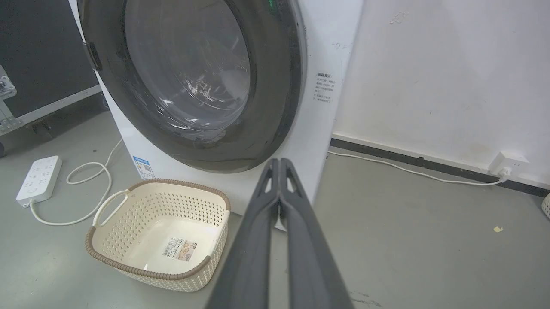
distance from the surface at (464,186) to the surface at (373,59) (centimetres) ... 64
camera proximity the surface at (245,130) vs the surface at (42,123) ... surface at (245,130)
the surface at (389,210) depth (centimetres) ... 73
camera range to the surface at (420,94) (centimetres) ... 76
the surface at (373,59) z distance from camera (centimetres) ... 75
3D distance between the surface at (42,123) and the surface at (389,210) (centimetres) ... 154
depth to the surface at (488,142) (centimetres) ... 77
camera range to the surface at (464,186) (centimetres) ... 83
